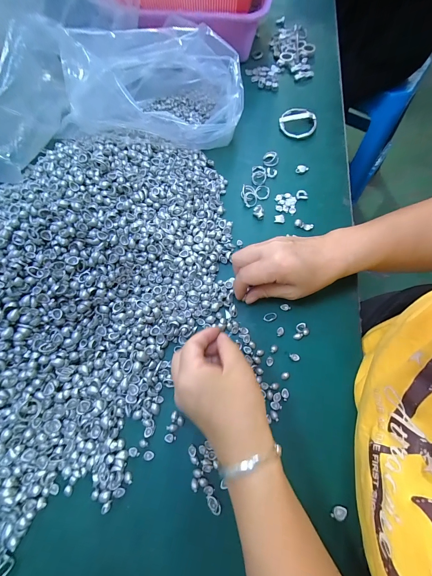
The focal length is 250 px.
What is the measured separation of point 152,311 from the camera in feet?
0.961

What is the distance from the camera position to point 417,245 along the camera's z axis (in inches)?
10.29

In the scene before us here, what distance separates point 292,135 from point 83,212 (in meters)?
0.341

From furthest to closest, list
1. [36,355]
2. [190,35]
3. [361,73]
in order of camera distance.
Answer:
[361,73] > [190,35] > [36,355]

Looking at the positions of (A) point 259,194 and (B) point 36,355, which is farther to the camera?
(A) point 259,194

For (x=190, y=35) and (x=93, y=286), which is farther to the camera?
(x=190, y=35)

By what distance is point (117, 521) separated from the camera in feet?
0.782

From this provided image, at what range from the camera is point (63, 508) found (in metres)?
0.242

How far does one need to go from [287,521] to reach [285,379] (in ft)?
0.398

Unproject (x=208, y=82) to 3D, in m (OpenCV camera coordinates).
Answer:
(-0.011, -0.328, 0.405)

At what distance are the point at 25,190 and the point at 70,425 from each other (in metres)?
0.280

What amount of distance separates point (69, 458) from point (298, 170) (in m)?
0.461

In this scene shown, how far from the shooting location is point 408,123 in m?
1.165

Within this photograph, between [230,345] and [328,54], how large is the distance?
0.567 meters

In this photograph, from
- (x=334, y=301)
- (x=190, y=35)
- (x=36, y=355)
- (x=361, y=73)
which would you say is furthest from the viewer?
(x=361, y=73)

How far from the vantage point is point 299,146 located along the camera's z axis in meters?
0.406

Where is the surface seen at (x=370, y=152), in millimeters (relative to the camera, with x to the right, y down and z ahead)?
(575, -504, 944)

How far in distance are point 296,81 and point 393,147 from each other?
3.324 ft

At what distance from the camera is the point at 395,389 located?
0.189 m

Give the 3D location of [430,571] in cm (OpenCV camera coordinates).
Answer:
(10.9, 14.4, 12.9)

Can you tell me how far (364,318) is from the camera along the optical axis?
1.213ft

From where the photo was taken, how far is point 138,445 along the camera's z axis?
0.260m
